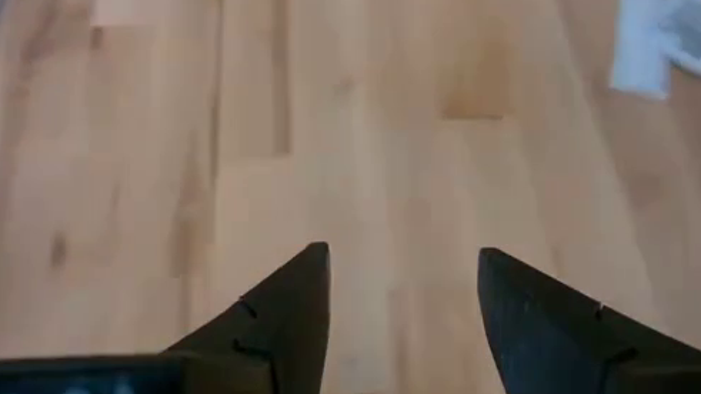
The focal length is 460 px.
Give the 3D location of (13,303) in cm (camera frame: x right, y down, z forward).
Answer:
(-17.3, 5.4, 24.2)

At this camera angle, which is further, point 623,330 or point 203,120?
point 203,120

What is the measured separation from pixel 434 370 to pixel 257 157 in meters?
0.147

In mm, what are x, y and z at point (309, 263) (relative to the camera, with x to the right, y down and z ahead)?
(-8, 14, 95)

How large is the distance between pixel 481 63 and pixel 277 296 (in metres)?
0.243

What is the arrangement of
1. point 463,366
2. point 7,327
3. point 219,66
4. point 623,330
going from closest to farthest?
point 623,330, point 463,366, point 7,327, point 219,66

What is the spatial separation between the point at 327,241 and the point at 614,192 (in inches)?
6.19

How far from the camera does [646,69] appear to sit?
0.890 feet

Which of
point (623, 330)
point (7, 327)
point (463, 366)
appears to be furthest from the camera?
point (7, 327)

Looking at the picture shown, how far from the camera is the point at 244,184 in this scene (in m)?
0.259

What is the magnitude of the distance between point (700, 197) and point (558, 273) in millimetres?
92

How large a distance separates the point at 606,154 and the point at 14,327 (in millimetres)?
325

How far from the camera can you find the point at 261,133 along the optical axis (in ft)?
0.888

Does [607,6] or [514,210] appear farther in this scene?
[607,6]

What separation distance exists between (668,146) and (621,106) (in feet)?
0.111

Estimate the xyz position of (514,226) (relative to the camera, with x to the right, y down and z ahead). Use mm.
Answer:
(87, 15, 241)

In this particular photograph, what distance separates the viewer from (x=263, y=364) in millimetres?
59

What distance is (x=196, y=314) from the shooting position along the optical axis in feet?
0.769

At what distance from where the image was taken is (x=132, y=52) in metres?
0.298

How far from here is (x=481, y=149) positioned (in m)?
0.258

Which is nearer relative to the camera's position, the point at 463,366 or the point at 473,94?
the point at 463,366

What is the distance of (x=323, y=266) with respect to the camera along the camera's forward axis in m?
0.095

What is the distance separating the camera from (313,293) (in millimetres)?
83
